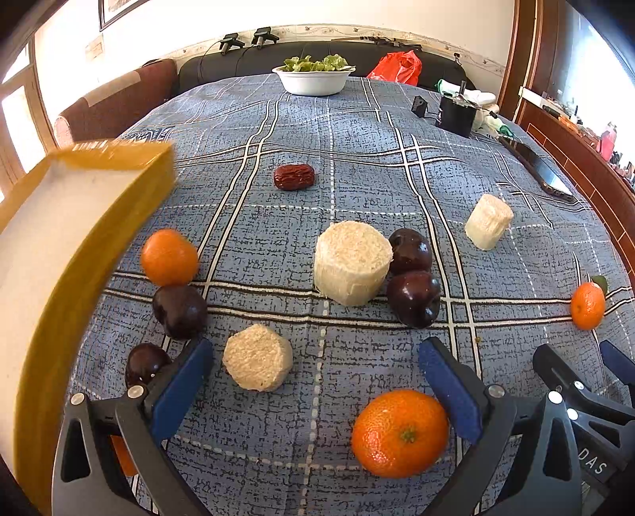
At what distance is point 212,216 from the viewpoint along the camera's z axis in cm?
16.7

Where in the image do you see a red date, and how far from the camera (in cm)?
(295, 177), 17.2 cm

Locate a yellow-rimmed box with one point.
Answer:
(99, 254)

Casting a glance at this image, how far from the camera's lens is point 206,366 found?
0.097 meters

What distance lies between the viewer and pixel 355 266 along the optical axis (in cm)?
10.5

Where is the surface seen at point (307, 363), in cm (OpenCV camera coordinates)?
(-0.4, 4.5, 10.8)

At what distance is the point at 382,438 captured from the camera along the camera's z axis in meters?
0.067

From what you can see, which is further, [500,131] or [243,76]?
[243,76]

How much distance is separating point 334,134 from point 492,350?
24.5cm

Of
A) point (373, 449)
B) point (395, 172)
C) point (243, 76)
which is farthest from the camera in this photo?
point (243, 76)

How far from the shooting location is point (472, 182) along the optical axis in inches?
6.91

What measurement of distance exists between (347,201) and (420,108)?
27.1 cm

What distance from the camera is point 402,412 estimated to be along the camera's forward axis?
72 millimetres

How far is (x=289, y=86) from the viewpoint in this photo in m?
0.347

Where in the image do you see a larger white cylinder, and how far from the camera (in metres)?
(351, 262), 0.107 metres

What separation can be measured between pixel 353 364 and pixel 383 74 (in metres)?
1.087

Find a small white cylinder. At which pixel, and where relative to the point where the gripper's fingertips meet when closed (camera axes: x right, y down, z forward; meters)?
[258,362], offset (-0.024, 0.004, -0.037)

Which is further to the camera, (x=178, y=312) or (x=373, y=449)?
(x=178, y=312)

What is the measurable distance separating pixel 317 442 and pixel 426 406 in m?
0.048

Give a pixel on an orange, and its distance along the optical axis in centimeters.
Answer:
(400, 433), 6.6 centimeters

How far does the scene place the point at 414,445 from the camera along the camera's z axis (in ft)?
0.204

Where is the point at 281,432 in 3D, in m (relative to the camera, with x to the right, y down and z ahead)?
(-0.015, 0.072, 0.088)
